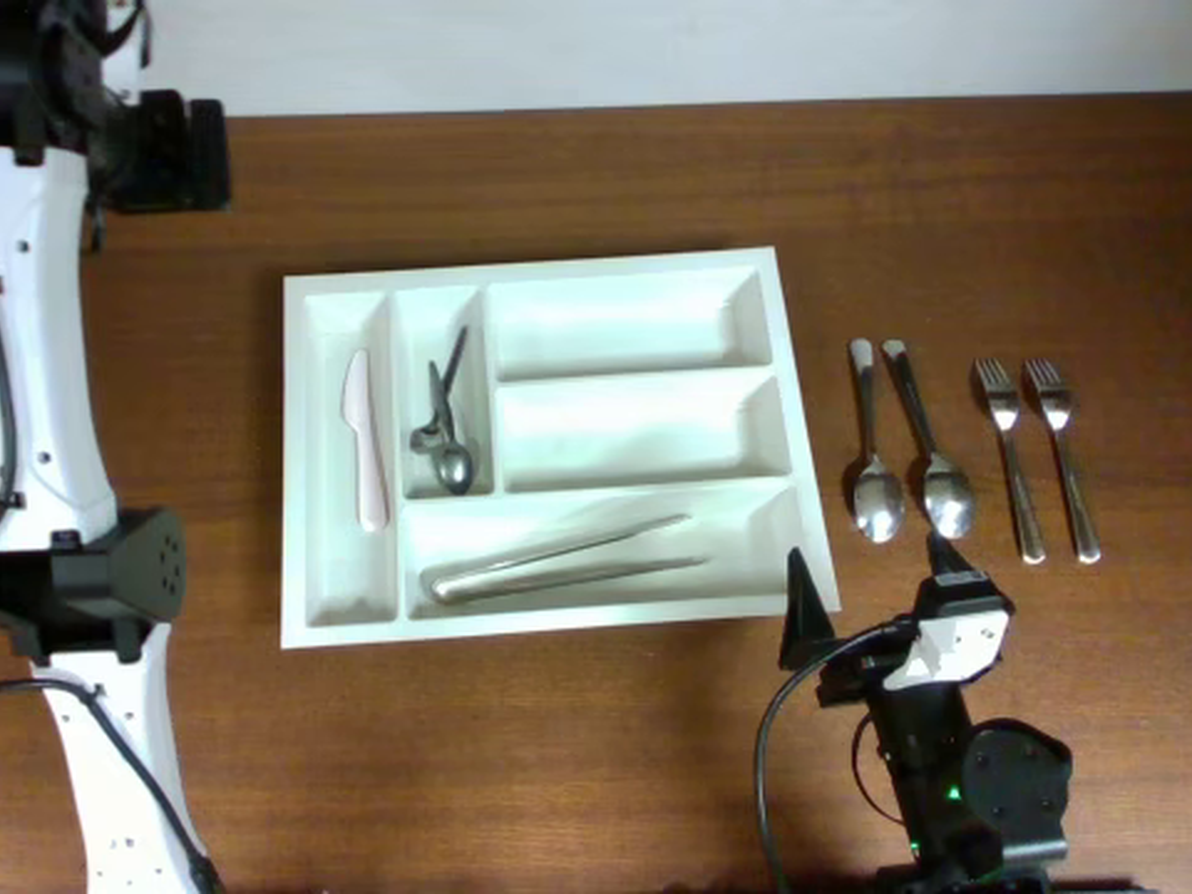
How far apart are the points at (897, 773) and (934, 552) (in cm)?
15.8
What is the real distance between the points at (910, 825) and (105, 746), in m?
0.470
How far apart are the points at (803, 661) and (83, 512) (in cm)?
44.4
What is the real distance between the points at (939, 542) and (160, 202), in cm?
54.5
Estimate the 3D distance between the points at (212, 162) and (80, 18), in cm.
13.4
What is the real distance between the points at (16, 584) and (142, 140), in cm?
26.1
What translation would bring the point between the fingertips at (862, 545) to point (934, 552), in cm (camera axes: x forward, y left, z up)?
-0.1, -4.9, -0.5
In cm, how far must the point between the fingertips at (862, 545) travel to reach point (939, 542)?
5.0
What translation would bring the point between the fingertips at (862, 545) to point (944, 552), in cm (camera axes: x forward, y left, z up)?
-1.5, -5.0, -0.4
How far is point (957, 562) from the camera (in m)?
0.747
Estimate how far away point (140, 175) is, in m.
0.659
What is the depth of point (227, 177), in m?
0.686
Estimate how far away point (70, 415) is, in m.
0.520
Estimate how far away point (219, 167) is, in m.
0.685
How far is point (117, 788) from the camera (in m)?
0.626
